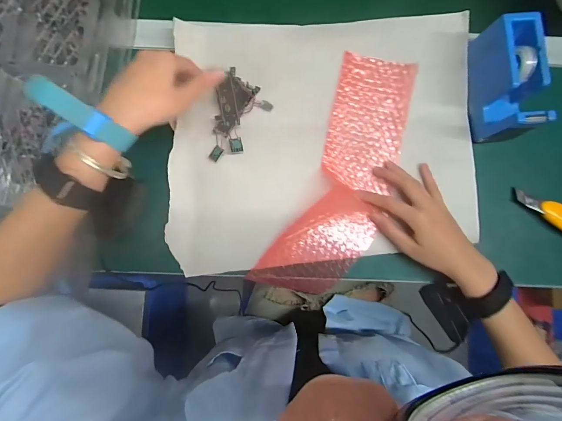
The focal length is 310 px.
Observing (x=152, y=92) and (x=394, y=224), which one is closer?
(x=152, y=92)

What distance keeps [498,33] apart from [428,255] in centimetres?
27.0

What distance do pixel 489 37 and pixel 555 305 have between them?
1021 mm

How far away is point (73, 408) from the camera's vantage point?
0.225 meters

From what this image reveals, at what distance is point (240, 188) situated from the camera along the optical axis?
407 mm

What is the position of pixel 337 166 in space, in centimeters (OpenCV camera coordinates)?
(7.4, -5.8, 41.4)

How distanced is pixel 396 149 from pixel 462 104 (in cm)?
11.6

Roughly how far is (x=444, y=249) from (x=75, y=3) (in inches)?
21.42

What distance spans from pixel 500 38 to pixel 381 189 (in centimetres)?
21.4

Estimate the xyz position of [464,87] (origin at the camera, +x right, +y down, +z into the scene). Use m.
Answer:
(0.246, -0.164, 0.420)

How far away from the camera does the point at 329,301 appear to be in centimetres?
55.5

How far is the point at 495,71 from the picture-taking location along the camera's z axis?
371 millimetres

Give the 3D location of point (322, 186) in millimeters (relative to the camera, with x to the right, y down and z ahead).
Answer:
(54, -31, 401)

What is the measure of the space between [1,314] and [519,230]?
1.921ft

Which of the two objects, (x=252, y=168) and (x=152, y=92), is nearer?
(x=152, y=92)

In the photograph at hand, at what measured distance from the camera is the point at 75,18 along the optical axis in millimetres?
395

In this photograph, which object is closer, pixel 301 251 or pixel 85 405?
pixel 85 405

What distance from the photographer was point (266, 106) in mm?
414

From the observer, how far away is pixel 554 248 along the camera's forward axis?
420 millimetres

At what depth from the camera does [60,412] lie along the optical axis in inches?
8.72

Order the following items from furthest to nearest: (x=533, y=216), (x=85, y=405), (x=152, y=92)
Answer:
1. (x=533, y=216)
2. (x=152, y=92)
3. (x=85, y=405)

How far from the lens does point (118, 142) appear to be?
0.283 m

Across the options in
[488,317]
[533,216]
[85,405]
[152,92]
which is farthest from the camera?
[533,216]
